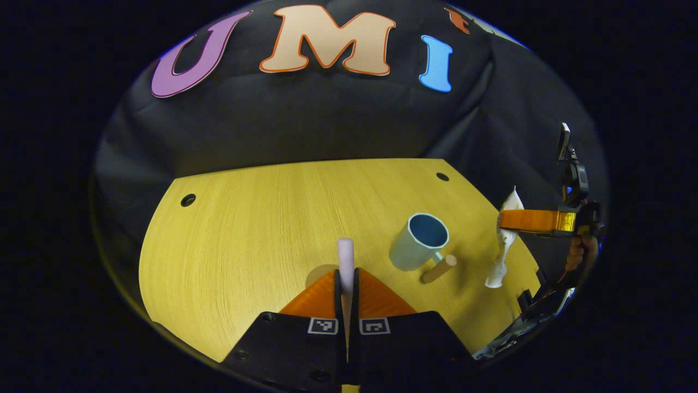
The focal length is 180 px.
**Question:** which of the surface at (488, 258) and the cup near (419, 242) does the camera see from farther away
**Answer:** The more distant is the surface at (488, 258).

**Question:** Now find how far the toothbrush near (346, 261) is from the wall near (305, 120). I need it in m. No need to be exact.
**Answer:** It's about 0.43 m.

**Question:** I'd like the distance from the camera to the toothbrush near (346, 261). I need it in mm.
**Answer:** Its depth is about 134 mm.

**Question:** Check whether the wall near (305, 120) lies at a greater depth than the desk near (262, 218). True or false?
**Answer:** true

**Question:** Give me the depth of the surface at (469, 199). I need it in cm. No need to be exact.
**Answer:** Close to 54 cm.

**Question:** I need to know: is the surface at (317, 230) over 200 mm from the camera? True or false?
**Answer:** true

